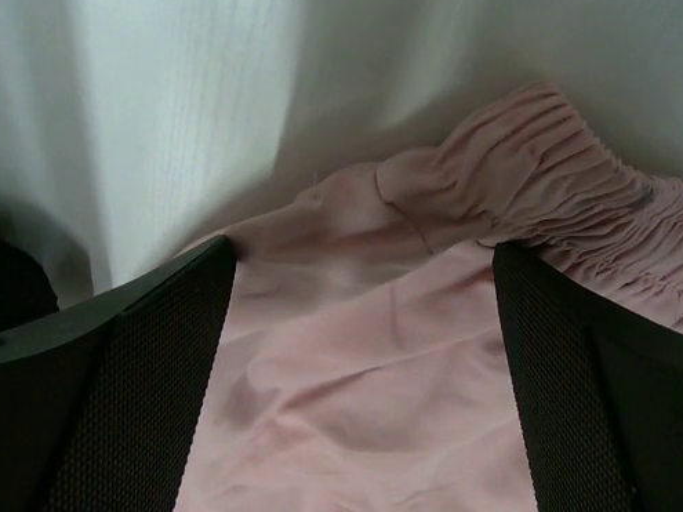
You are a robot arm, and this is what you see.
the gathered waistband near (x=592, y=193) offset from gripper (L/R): right by 0.056 m
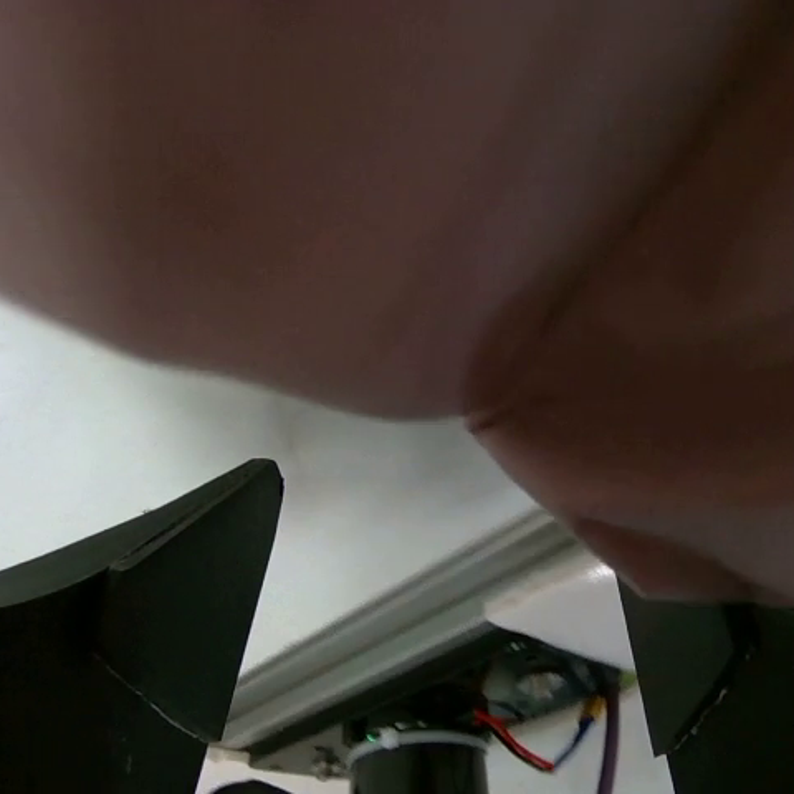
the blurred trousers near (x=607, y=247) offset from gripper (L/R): right by 0.034 m
